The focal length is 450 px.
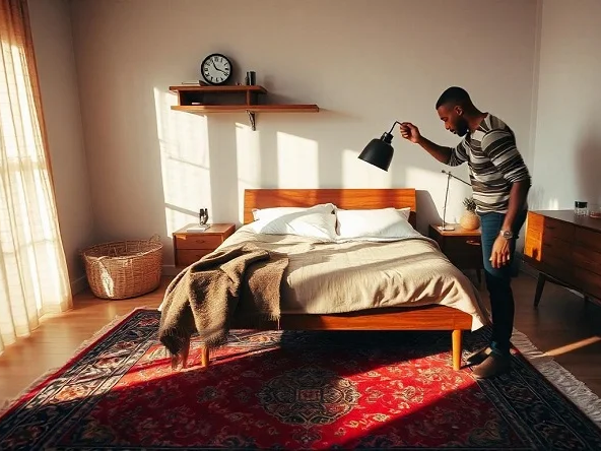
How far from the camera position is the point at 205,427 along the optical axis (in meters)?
1.91

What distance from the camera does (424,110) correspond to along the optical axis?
3.82 meters

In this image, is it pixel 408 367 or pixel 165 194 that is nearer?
pixel 408 367

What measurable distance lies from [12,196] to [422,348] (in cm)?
273

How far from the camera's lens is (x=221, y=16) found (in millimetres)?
3790

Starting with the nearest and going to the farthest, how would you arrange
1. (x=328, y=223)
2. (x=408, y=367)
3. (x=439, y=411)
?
(x=439, y=411) → (x=408, y=367) → (x=328, y=223)

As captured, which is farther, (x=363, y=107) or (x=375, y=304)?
(x=363, y=107)

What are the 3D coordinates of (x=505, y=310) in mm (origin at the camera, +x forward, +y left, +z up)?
(2254, -1044, -432)

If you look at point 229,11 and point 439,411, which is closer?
point 439,411

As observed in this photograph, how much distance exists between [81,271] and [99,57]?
185cm

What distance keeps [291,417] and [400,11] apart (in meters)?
3.27

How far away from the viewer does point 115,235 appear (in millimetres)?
4184

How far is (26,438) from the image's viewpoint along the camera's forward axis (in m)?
1.87

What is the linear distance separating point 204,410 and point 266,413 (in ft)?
0.93

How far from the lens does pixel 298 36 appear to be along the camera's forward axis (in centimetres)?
378

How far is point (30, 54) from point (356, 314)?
2.76 meters

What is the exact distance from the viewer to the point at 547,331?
2783mm

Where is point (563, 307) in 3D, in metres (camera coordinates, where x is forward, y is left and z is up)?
(3.18, -1.91, -0.59)

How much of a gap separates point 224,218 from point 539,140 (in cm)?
286

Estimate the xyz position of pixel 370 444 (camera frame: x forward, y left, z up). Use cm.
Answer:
(176, -28, -86)

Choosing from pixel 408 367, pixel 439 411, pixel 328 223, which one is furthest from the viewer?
pixel 328 223

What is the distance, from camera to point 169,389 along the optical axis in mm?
2216

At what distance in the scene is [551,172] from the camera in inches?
145
